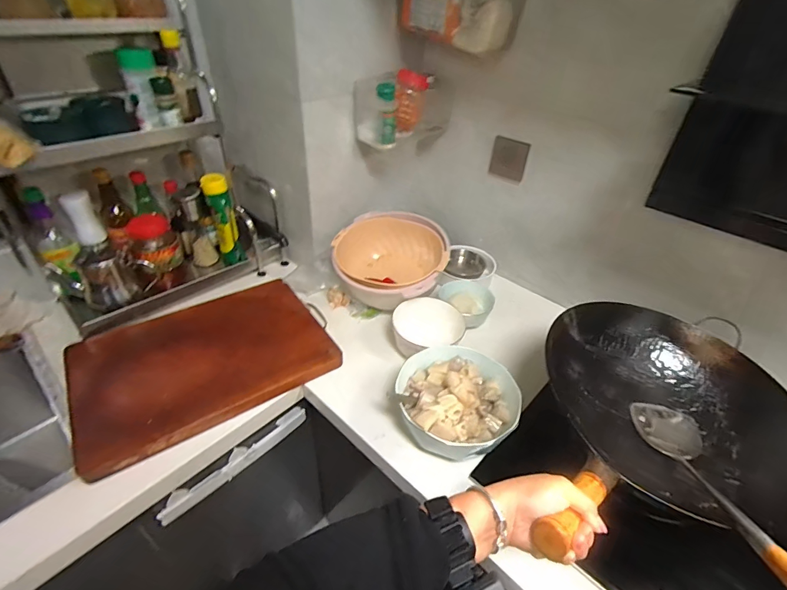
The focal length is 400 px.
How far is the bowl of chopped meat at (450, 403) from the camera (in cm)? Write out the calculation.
Endpoints: (396, 396), (522, 396)
True size ≈ 21.7 cm
Apparent size = 522 - 396 = 126 px
Distance = focal length * true size / apparent size = 400 * 21.7 / 126 = 68.9 cm
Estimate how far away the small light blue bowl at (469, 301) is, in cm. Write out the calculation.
Endpoints: (446, 283), (484, 322)
True size ≈ 12.8 cm
Apparent size = sqrt((484 - 446)^2 + (322 - 283)^2) = 54 px
Distance = focal length * true size / apparent size = 400 * 12.8 / 54 = 94.8 cm
